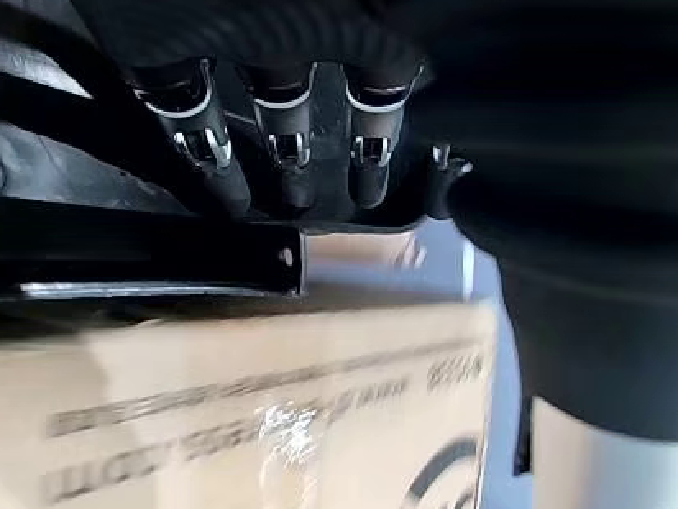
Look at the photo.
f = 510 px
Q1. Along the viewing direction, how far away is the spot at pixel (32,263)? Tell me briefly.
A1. 104 mm from the camera.

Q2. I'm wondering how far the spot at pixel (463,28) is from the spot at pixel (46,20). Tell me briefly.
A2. Approximately 90 mm.

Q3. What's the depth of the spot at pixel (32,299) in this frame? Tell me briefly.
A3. Approximately 92 mm.

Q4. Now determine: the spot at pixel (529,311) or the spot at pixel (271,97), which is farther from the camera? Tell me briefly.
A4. My answer is the spot at pixel (271,97).

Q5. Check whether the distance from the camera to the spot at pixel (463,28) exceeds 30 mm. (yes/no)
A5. Yes.

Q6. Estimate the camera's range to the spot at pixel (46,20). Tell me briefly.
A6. It's about 108 mm away.

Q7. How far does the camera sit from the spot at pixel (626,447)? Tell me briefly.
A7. The spot at pixel (626,447) sits about 67 mm away.

